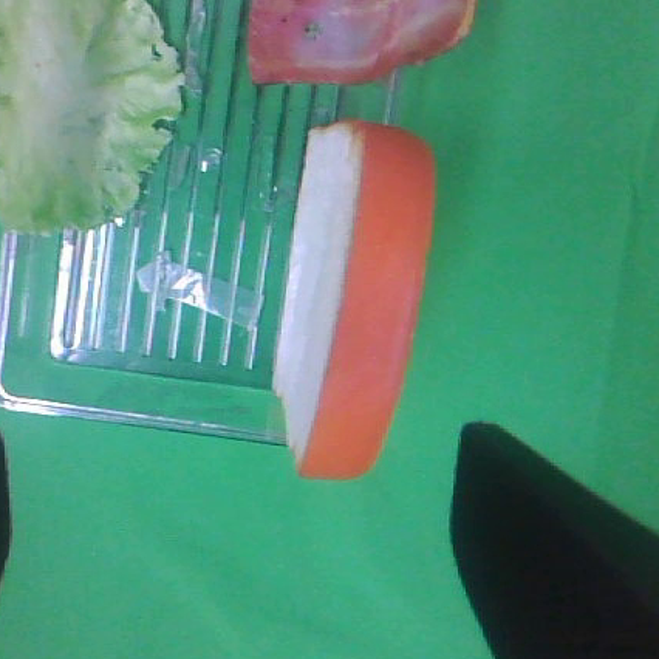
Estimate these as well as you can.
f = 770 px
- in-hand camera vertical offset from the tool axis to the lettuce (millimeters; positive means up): 30
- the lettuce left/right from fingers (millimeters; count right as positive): -55
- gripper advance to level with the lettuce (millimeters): 211
